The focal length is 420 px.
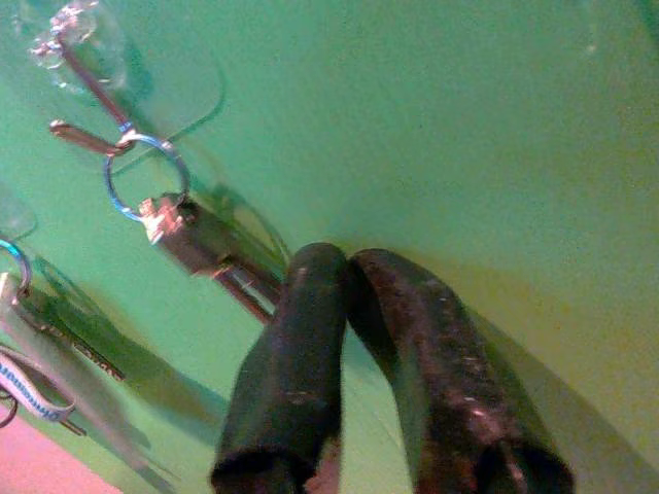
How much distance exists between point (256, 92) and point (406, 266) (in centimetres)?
4.9

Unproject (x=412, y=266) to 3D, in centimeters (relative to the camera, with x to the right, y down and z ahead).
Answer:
(1.9, 0.5, 9.2)

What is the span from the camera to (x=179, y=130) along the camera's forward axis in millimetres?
95

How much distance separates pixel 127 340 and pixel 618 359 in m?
0.17

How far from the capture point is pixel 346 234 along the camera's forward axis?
99 mm

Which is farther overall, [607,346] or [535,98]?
[607,346]

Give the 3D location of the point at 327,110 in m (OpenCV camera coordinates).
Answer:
(0.000, -0.027, 0.083)

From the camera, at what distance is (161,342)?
160mm

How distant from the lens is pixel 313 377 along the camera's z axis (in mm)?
61

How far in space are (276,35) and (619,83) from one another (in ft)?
0.19

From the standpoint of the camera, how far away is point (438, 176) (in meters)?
0.08

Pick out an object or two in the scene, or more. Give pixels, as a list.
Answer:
- metal ring [145,175]

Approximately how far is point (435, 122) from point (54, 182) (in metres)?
0.11

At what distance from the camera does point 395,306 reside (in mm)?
79

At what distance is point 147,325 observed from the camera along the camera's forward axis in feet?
0.51

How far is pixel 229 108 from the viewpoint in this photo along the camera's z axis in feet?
0.29

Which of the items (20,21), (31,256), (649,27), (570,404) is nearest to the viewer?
(649,27)

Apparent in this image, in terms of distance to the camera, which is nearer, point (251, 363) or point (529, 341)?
point (251, 363)
